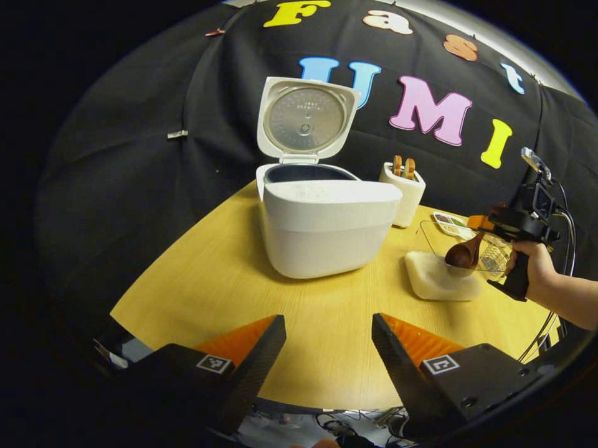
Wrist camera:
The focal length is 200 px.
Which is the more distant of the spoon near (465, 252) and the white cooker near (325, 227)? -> The spoon.
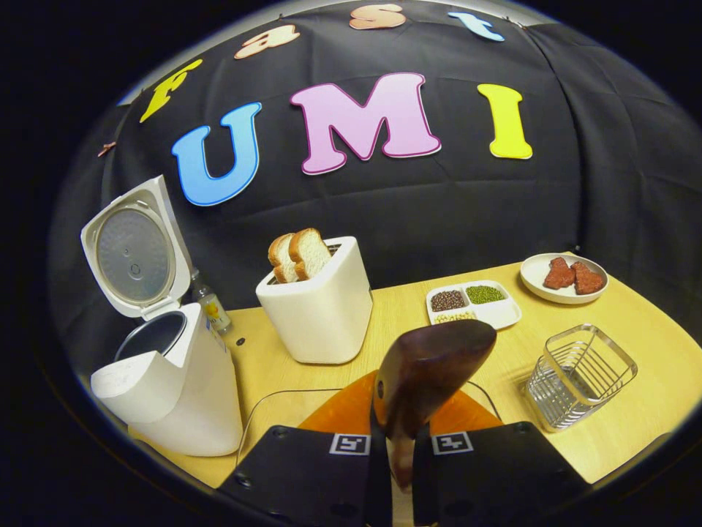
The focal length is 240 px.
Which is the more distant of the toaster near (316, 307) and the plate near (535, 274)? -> The plate.
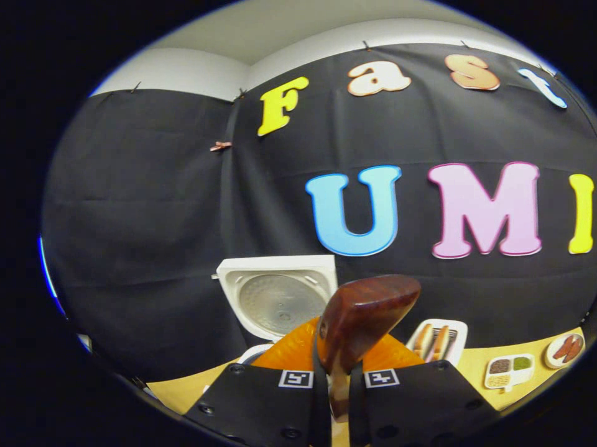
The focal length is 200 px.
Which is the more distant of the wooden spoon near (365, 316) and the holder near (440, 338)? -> The holder.
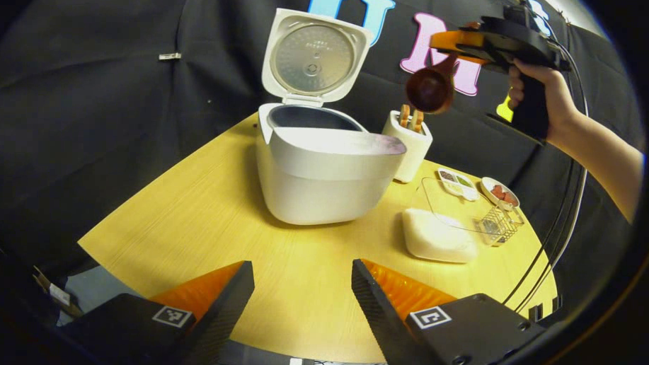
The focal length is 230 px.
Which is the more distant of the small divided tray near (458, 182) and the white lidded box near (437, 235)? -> The small divided tray.
